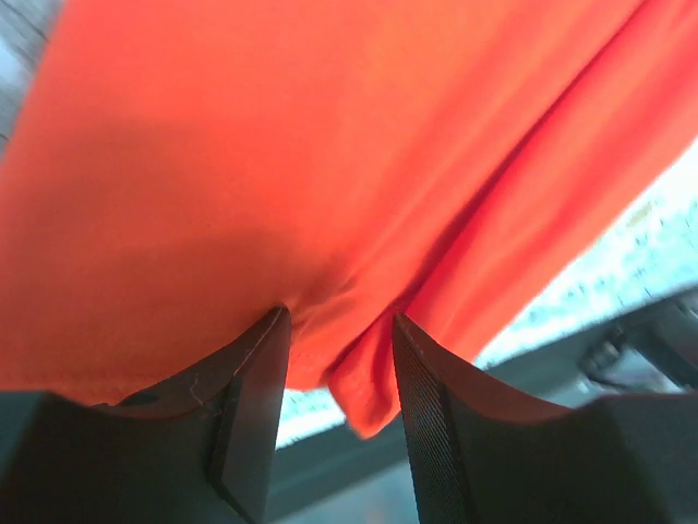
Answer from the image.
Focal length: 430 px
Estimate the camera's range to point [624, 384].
approximately 458 mm

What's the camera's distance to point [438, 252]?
approximately 166 mm

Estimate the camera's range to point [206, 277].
approximately 121 mm

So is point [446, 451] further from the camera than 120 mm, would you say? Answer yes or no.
no

